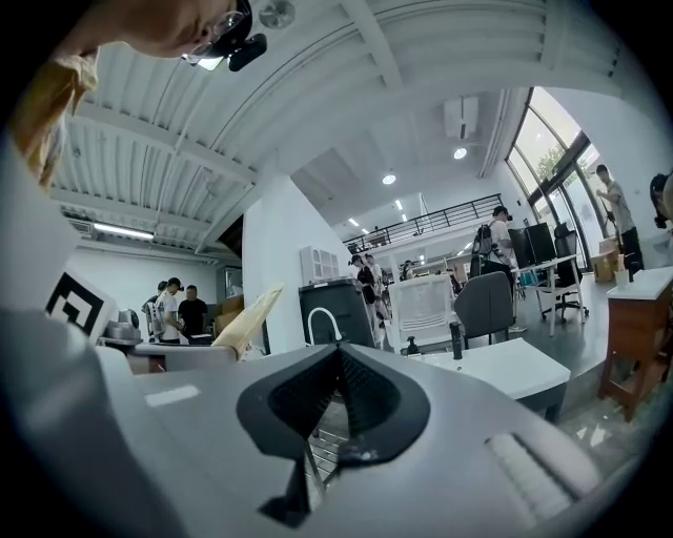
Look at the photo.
What is the Euclidean distance between the tube at (244, 321) and the surface at (455, 201)?
[a] 6.17 metres
[b] 11.19 metres
[c] 3.40 metres
[d] 1.88 metres
[a] 6.17 metres
What's the camera depth reading for the tube at (244, 321)?
[a] 0.27 metres
[b] 0.10 metres
[c] 0.16 metres
[c] 0.16 metres
Tell me the distance from the viewpoint to the surface at (320, 223).
[a] 3.60 metres
[b] 2.06 metres
[a] 3.60 metres
Please report the distance between the lens and the surface at (455, 201).
[a] 2.78 metres
[b] 1.81 metres
[c] 6.59 metres
[d] 4.28 metres
[d] 4.28 metres
How far off is the surface at (478, 283) from whoever took this picture?
[a] 0.52 metres
[b] 0.79 metres
[b] 0.79 metres
Depth check: is the surface at (347, 170) in front of the surface at (265, 331) from the camera's point of view?
[a] Yes
[b] No
[b] No
Kindly provide the distance between the surface at (353, 192) and the surface at (401, 253).
[a] 0.70 metres
[b] 1.43 metres
[c] 2.89 metres
[c] 2.89 metres
Estimate the distance between the camera and the surface at (353, 192).
[a] 16.28 metres
[b] 9.64 metres
[c] 5.70 metres
[c] 5.70 metres
